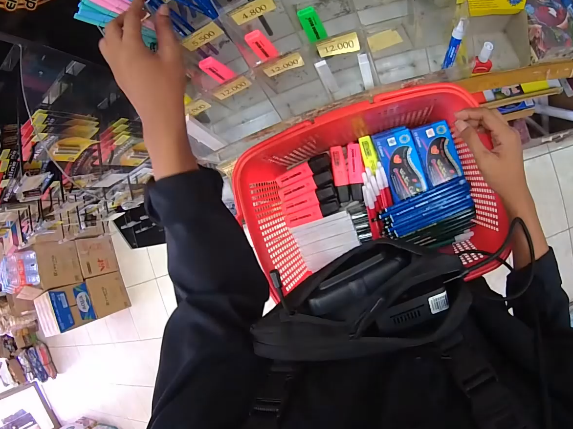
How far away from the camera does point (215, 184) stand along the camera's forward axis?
1.176 ft

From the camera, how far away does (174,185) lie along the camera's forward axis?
309 mm

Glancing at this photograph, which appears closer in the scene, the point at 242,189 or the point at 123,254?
the point at 242,189

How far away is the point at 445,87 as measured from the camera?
365 mm

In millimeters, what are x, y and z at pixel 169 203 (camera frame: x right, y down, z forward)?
(-125, -12, 308)

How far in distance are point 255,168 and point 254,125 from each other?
0.252ft

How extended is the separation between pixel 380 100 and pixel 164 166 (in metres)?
0.295

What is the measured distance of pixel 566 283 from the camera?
0.927 meters

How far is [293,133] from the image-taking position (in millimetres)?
431

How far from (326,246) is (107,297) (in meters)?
1.746

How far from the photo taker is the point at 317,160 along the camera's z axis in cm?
52.7

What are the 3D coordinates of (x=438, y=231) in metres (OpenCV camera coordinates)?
(0.268, 0.028, 0.487)

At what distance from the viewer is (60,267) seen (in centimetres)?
137.2

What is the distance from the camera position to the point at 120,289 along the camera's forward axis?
180.1 centimetres

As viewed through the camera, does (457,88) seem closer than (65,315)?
Yes

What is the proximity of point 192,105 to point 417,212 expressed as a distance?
0.401 meters

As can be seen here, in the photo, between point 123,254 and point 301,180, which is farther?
point 123,254

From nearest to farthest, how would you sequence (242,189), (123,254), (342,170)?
(242,189), (342,170), (123,254)

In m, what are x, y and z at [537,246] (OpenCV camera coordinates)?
(0.317, 0.037, 0.284)

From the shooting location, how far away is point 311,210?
0.544m

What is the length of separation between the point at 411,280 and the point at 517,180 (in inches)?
8.20

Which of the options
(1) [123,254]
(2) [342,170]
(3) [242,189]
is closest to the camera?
(3) [242,189]

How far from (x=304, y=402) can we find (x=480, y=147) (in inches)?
13.49
